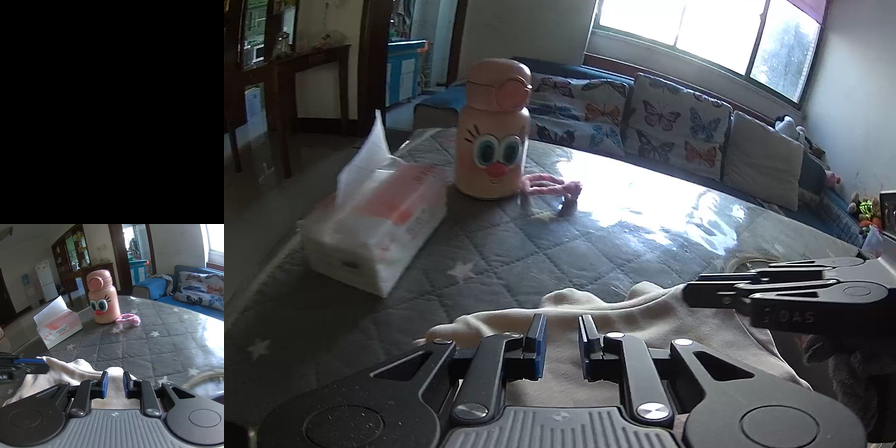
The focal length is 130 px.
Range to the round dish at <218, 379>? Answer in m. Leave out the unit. 0.16
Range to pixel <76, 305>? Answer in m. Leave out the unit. 2.90
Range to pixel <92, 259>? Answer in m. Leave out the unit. 2.65
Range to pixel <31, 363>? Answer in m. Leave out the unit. 0.16
